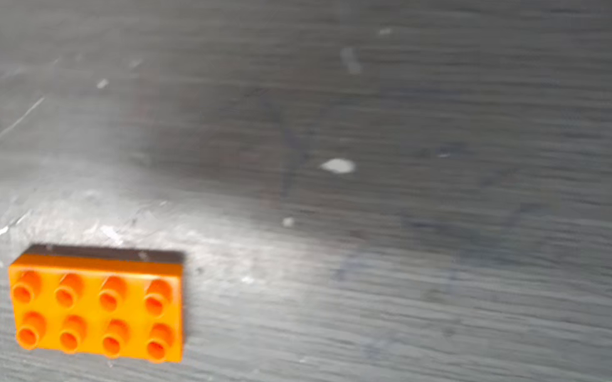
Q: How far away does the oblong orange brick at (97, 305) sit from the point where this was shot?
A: 13.2 centimetres, roughly.
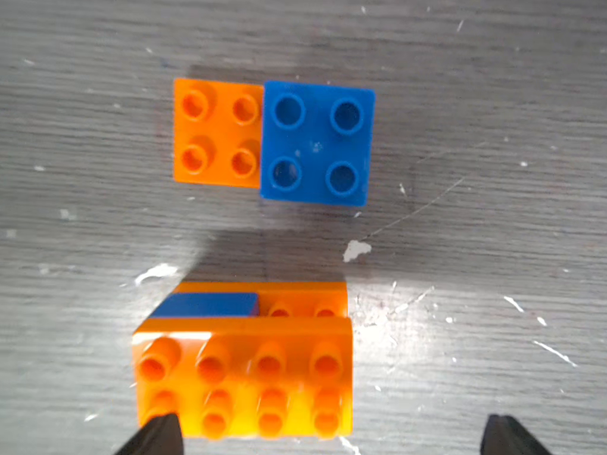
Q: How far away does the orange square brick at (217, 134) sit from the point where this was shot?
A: 13.3 centimetres, roughly.
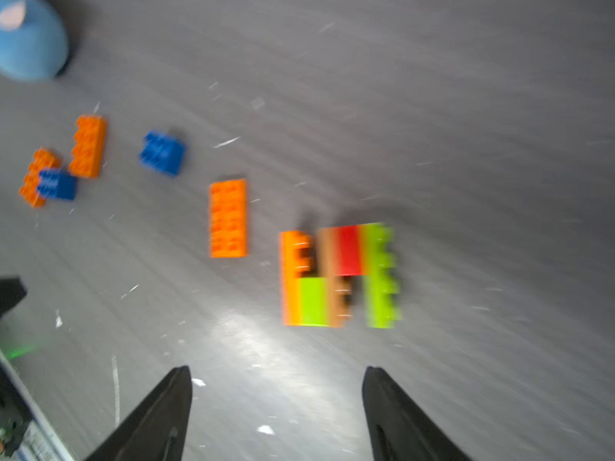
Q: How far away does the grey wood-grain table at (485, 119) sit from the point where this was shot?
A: 18.9 centimetres, roughly.
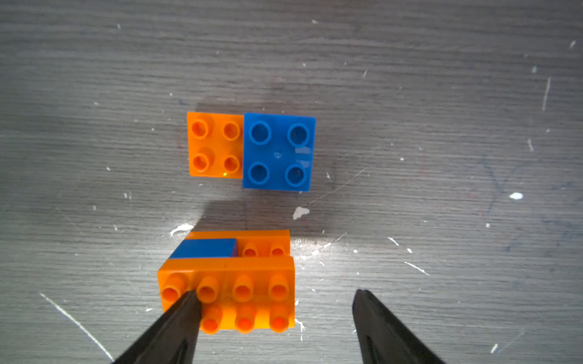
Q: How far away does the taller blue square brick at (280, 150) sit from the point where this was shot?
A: 8.8 centimetres, roughly.
